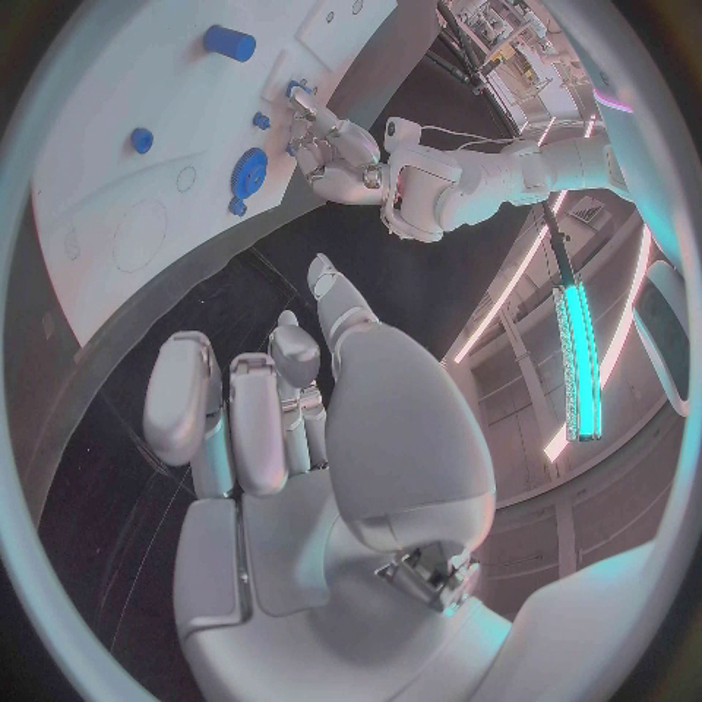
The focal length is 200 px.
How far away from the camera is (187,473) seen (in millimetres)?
505

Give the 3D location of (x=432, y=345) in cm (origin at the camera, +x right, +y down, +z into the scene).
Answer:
(62.0, -2.7, 131.0)

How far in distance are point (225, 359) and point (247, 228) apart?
0.50m

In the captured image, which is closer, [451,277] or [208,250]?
[208,250]

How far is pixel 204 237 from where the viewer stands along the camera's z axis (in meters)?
0.22

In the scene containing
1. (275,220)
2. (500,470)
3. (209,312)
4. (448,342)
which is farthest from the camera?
(500,470)

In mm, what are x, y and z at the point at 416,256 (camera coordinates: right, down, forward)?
(421, -441, 1062)

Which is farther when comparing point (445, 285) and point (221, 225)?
point (445, 285)

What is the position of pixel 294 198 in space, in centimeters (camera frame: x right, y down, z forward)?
(-12.3, -30.6, 43.0)

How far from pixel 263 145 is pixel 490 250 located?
1411 mm

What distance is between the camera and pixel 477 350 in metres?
2.85

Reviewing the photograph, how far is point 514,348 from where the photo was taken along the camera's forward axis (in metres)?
2.03

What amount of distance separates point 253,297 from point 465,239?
121.9 centimetres

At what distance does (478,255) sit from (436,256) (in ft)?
1.06

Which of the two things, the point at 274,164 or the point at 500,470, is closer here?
the point at 274,164

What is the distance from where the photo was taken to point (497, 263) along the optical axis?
3.506 ft

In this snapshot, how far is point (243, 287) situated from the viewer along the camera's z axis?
28.46 inches

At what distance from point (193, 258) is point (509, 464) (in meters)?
3.12

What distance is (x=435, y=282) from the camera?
1.13 metres

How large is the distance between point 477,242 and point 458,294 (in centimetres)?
30.9

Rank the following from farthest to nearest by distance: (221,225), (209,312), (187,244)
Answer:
(209,312), (221,225), (187,244)

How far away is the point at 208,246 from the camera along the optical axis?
24.0 cm

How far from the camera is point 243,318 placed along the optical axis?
734 millimetres
